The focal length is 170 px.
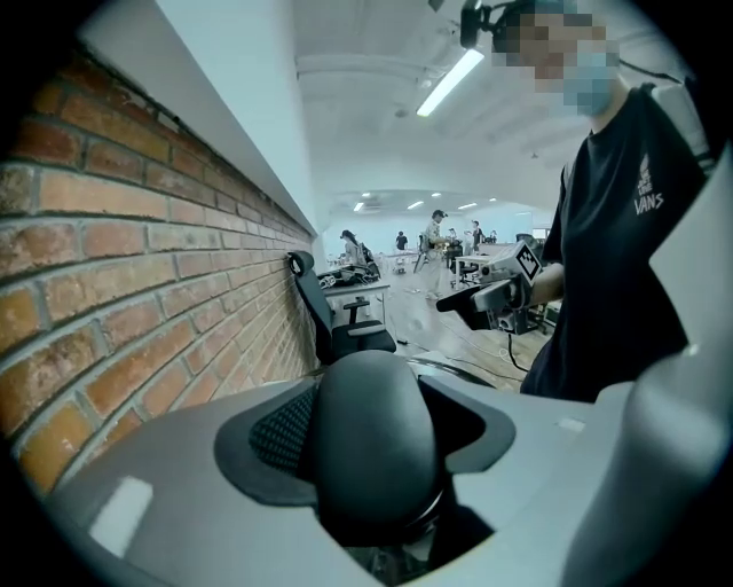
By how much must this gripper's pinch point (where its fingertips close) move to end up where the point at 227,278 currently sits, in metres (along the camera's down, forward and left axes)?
(-0.096, 0.297, 0.389)

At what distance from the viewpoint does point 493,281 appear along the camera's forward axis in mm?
273

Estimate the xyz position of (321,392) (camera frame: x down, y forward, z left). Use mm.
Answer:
(63, 99, 27)

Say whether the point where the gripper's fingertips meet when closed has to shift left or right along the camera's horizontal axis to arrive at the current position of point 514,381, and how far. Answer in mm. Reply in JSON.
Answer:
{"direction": "right", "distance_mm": 1367}

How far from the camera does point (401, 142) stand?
2.131 meters

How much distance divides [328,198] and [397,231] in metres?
3.317

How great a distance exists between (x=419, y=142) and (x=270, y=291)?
3036 mm

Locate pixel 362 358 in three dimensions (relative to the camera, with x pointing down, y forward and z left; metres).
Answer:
(0.044, 0.114, 0.002)

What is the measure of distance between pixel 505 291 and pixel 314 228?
2063 mm

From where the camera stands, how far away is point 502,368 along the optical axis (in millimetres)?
1375

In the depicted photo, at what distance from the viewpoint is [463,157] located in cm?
225.5

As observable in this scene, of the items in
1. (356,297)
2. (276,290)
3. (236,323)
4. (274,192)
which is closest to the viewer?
(236,323)

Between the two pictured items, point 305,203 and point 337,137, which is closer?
point 305,203

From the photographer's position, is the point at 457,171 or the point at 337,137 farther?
the point at 457,171

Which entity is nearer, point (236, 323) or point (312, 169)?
point (236, 323)

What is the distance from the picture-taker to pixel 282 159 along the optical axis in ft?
1.934

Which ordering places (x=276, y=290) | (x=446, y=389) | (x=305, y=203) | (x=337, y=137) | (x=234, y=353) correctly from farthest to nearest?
(x=337, y=137)
(x=305, y=203)
(x=276, y=290)
(x=234, y=353)
(x=446, y=389)

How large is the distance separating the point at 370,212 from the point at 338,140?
297.2cm

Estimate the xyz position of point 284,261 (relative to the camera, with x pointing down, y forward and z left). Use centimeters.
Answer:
(-19.7, 101.7, 50.0)

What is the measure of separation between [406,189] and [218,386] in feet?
9.812

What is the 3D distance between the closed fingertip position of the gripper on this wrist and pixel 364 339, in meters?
1.029

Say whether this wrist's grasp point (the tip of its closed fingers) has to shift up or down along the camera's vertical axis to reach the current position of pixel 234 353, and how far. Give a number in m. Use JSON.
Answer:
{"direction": "down", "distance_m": 0.105}

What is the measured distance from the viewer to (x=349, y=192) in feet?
7.782

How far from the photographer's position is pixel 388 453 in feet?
0.200

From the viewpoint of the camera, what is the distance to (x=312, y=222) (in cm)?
166.3

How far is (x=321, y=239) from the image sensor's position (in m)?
2.542

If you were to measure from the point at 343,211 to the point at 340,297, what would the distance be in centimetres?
411.5
